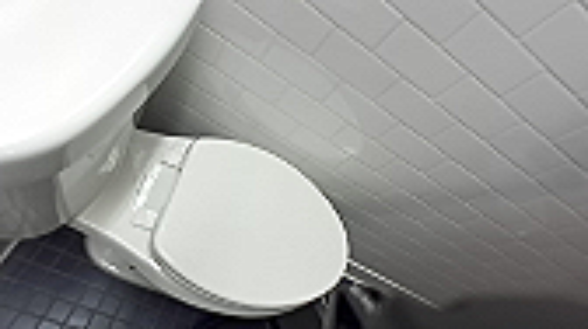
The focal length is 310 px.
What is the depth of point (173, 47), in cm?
30.4
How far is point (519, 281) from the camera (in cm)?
97.2
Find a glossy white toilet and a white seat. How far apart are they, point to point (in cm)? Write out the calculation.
Glossy white toilet: pixel (208, 225), depth ≈ 60.4 cm
White seat: pixel (250, 243), depth ≈ 63.5 cm
Gap across the image ≈ 8.7 cm
Depth gap = 63.5 − 60.4 = 3.1 cm
Distance = √(gap across the image² + depth gap²) = √(8.7² + 3.1²) = 9.2 cm
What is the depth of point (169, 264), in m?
0.540
